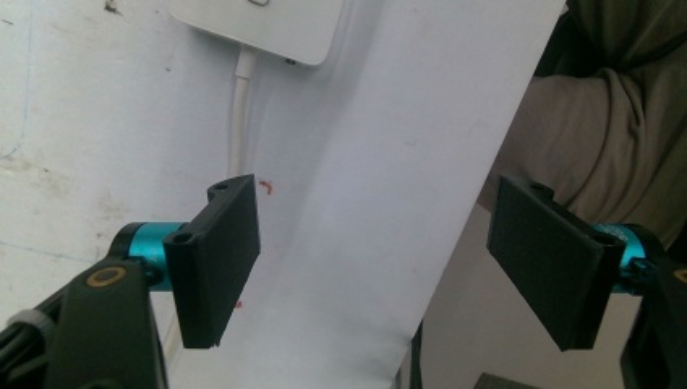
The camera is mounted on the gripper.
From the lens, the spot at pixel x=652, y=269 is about 7.1 cm away.
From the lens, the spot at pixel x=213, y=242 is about 7.9 cm away.
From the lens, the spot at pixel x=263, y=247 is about 25.2 cm away.
